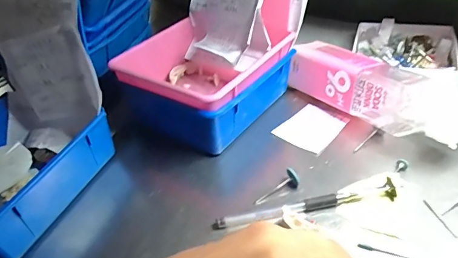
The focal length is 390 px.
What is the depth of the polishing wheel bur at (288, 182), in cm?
37.8
